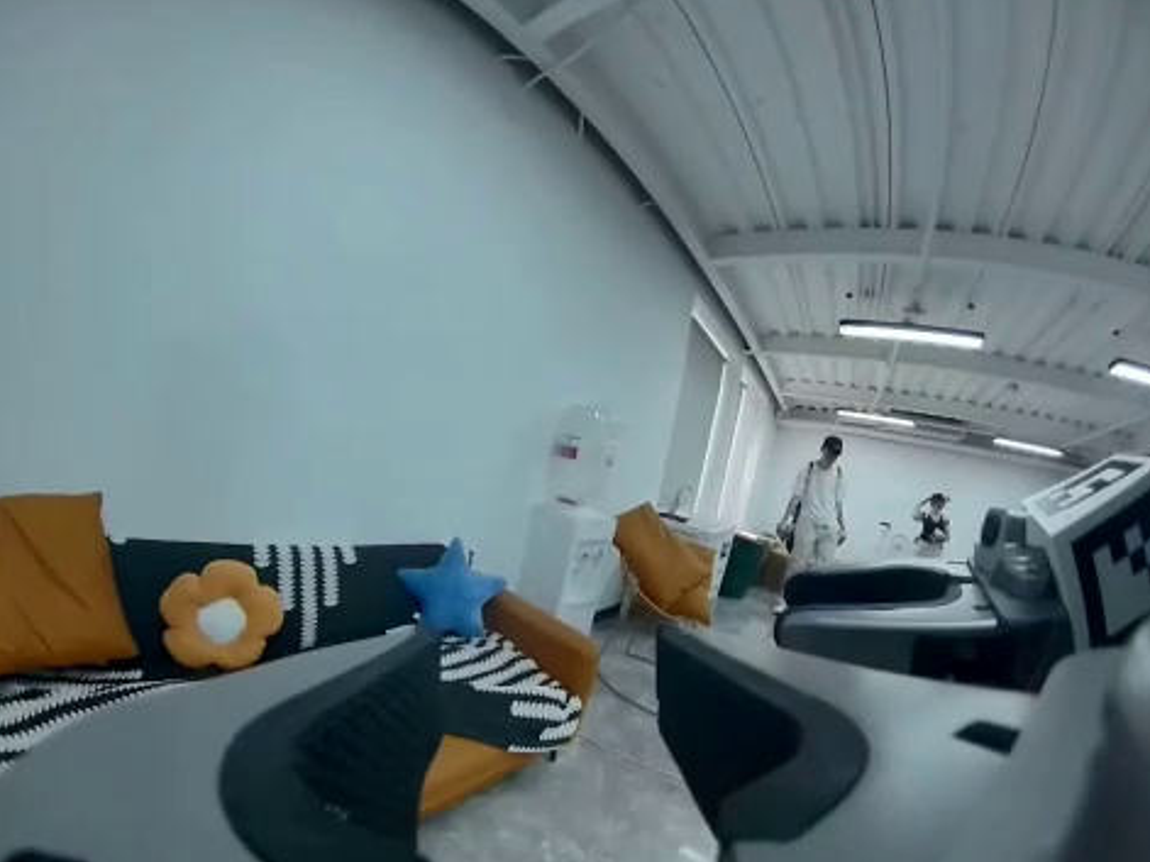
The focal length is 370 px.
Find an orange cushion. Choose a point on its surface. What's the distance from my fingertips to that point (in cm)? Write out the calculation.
Where the fingertips would meet: pixel (574, 623), depth ≈ 11.0 cm
Orange cushion: pixel (658, 557), depth ≈ 157.0 cm
Forward = object depth - fingertip depth = 157.0 - 11.0 = 146.0 cm
Right of the fingertips ≈ 47.5 cm
Down from the fingertips ≈ 41.0 cm
Distance = √(forward² + right² + down²) = √(146.0² + 47.5² + 41.0²) = 158.9 cm
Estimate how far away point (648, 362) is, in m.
2.153
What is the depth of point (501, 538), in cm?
149.4
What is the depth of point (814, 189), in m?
1.509
